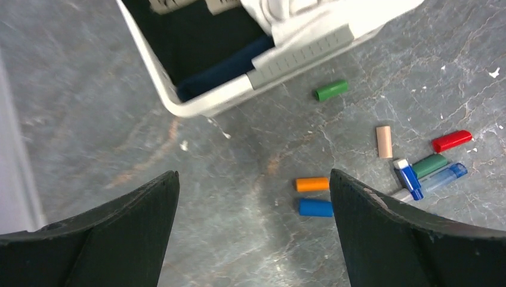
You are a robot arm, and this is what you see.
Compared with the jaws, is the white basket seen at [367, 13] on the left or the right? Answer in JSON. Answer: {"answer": "right"}
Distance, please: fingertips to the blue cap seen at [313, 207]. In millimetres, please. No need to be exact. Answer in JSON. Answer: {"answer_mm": 119}
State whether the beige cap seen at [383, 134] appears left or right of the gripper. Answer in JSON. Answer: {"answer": "right"}
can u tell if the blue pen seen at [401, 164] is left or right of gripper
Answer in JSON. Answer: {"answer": "right"}
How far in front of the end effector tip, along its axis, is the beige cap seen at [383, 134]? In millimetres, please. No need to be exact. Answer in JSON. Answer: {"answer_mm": 82}
